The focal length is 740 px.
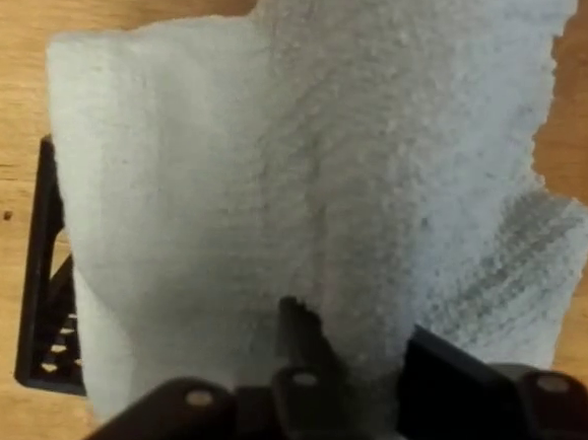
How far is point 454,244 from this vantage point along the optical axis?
0.521 feet

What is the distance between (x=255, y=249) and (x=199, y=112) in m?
0.03

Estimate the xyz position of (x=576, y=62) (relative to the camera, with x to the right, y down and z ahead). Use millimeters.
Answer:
(127, -72, 360)

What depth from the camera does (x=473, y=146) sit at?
0.15 m

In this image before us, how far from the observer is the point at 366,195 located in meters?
0.15

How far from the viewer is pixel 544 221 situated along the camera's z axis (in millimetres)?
174

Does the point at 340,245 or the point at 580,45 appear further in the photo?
the point at 580,45

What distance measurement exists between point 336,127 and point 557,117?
24.0 centimetres

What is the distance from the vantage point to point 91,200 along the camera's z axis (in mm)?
165

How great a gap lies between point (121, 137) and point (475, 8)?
3.09 inches

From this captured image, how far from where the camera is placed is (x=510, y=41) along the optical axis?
15.1 centimetres

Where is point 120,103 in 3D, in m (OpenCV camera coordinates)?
(-0.040, -0.026, 0.167)

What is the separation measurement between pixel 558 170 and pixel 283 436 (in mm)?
295

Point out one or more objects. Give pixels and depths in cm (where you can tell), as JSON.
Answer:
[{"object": "holder", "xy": [35, 304]}, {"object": "towel", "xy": [197, 171], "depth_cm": 16.7}]

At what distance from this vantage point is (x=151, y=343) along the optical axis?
16.8cm

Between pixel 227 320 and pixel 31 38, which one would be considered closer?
pixel 227 320

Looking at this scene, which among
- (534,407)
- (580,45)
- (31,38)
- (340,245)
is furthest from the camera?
(580,45)

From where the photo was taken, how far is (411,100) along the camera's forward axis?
147mm
